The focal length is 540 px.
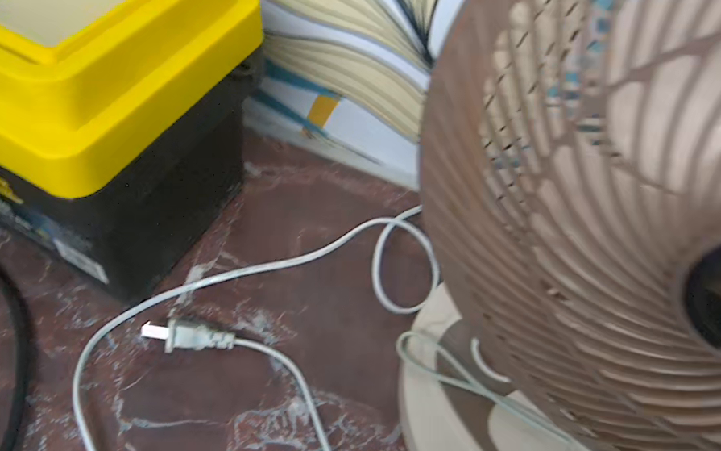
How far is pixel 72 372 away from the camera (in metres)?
0.34

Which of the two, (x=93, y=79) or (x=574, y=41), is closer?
(x=574, y=41)

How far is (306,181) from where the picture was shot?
0.47 meters

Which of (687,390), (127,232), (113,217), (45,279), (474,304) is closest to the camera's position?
(687,390)

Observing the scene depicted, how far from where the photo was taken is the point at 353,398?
0.35 metres

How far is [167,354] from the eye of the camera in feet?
1.17

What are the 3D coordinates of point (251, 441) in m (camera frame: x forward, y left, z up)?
(0.327, 0.068, -0.125)

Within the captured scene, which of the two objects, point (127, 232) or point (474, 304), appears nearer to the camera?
point (474, 304)

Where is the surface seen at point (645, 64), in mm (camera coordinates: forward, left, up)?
(149, -74, 39)

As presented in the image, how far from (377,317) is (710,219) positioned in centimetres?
26.2

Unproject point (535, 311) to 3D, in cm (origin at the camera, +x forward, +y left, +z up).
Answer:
(21.3, -6.7, -3.2)

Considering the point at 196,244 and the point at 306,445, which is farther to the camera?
the point at 196,244

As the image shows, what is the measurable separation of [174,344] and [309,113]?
9.74 inches

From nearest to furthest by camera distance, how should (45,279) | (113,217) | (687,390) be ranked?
1. (687,390)
2. (113,217)
3. (45,279)

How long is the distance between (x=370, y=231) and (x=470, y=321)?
0.671ft

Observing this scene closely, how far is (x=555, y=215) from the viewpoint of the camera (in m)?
0.18

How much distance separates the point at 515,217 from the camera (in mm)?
197

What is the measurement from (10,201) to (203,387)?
169 mm

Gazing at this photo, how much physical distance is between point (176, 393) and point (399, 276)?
0.590 ft

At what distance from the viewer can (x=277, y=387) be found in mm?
351

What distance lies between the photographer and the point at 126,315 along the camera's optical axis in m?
0.37

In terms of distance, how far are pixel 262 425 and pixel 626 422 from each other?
209mm

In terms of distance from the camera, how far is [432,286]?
1.368 feet
